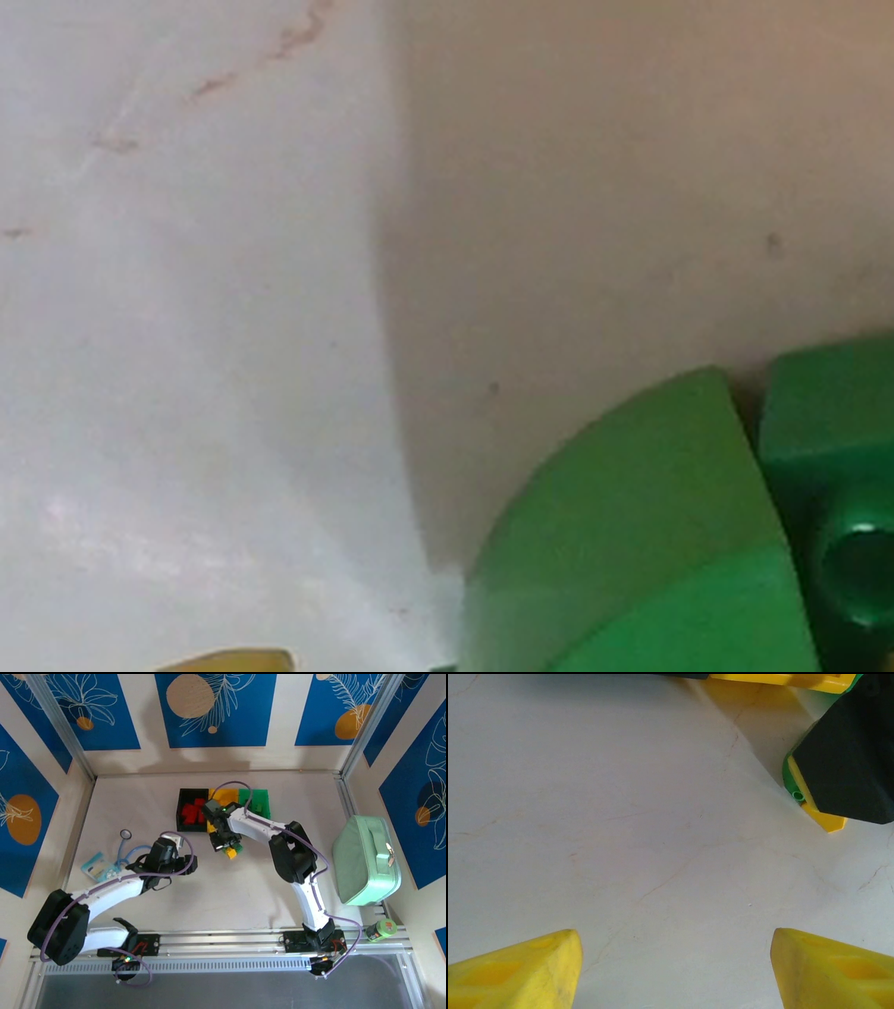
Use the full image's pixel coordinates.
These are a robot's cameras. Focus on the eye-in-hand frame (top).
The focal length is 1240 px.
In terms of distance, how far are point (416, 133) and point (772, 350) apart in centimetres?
3.7

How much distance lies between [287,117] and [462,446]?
0.110 feet

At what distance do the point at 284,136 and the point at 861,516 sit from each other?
56 mm

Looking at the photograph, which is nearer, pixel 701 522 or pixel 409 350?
pixel 701 522

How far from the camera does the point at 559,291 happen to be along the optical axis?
0.108 meters

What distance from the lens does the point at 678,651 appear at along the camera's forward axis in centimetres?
8.4

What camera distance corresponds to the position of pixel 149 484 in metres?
0.117

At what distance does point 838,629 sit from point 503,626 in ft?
0.085

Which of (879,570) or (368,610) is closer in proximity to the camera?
(879,570)

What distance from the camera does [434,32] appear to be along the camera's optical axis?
10.1cm

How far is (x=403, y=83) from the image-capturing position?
0.337ft

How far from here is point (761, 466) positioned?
9.4cm

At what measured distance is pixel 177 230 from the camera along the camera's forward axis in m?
0.108

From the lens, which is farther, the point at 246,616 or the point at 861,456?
the point at 246,616

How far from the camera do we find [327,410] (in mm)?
113

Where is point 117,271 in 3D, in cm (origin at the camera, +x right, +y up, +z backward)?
(-2.8, 0.6, -11.0)

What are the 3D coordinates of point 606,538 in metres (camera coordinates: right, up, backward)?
(0.012, -0.015, -0.093)
